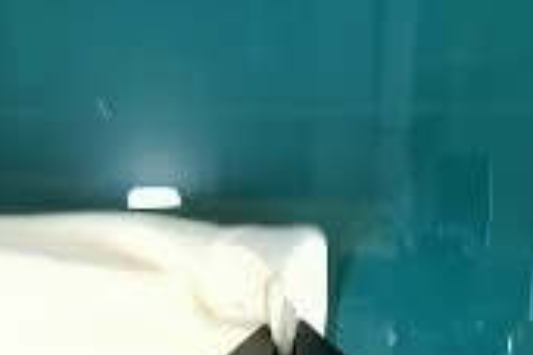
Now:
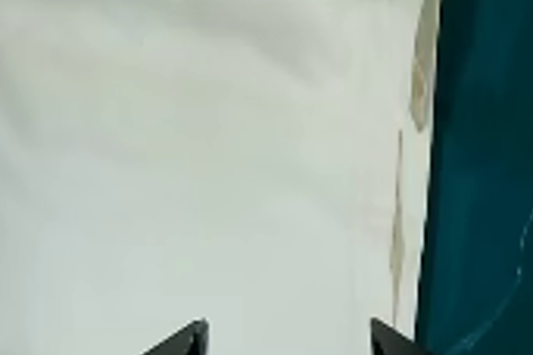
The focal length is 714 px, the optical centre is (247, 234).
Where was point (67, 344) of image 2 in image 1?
out of view
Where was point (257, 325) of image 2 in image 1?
out of view
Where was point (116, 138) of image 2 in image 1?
out of view
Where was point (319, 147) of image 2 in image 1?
out of view
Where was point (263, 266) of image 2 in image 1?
out of view
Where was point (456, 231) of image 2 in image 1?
out of view
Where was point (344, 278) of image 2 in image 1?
out of view
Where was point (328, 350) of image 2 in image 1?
out of view
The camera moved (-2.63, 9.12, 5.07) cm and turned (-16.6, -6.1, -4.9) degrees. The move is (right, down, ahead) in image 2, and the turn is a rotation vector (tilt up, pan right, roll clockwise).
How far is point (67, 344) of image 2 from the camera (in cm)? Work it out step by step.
Match in image 1: out of view, so can't triangulate
Depth ≈ 38.7 cm
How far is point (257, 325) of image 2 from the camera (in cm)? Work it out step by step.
Match in image 1: out of view, so can't triangulate
Depth ≈ 34.2 cm
